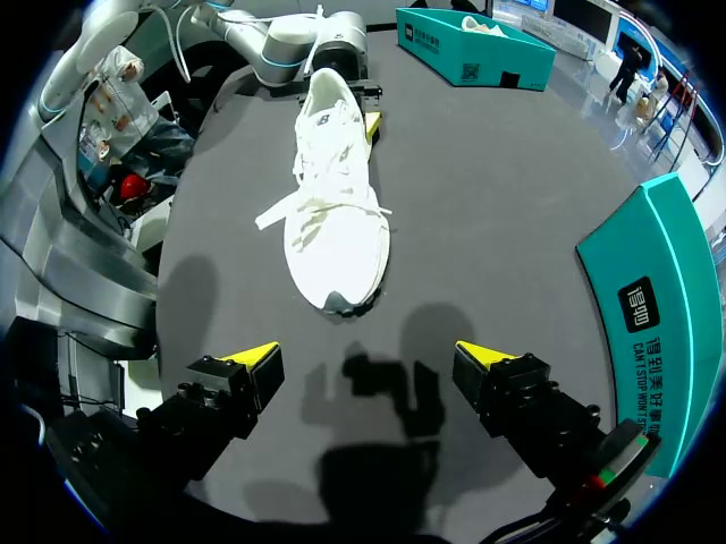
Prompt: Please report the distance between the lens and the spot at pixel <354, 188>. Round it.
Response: 23 cm

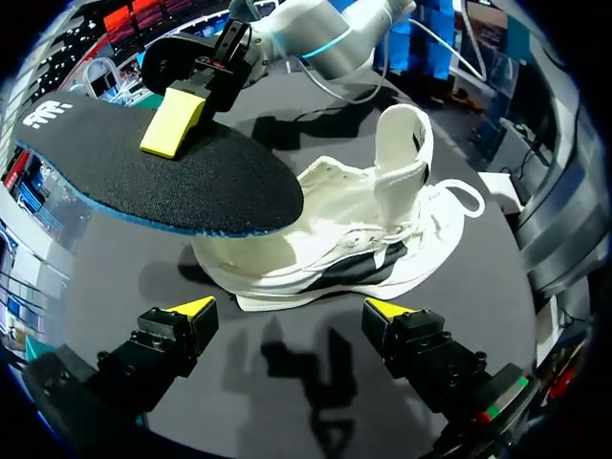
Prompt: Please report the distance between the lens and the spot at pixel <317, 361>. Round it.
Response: 17 cm

